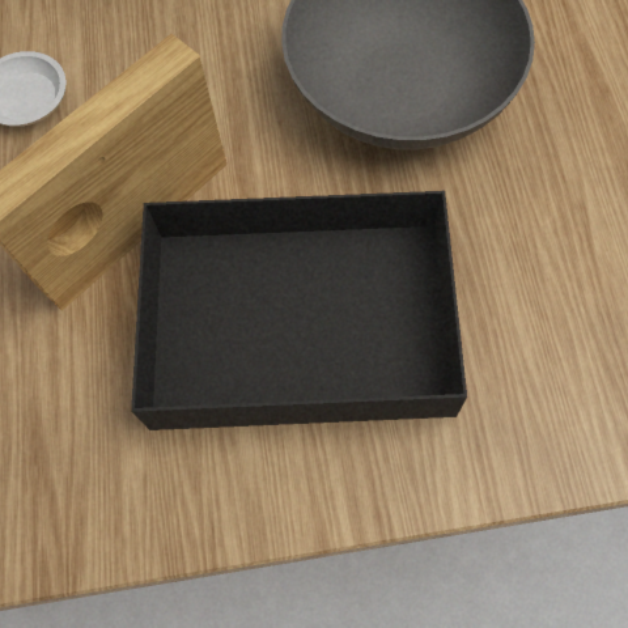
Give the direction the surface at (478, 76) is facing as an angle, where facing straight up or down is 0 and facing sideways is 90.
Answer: Roughly 34°.
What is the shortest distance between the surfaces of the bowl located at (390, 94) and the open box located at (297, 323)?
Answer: Roughly 37 mm.
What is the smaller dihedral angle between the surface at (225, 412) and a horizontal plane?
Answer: Roughly 89°.
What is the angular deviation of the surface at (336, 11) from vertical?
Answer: Roughly 41°.
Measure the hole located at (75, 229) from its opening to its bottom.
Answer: Roughly 18 mm.
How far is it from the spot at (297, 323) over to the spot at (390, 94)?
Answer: Roughly 210 mm.
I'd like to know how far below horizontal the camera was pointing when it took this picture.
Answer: Roughly 68°.
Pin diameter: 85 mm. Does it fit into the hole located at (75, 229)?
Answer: No.
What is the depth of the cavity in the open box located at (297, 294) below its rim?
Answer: Roughly 48 mm.
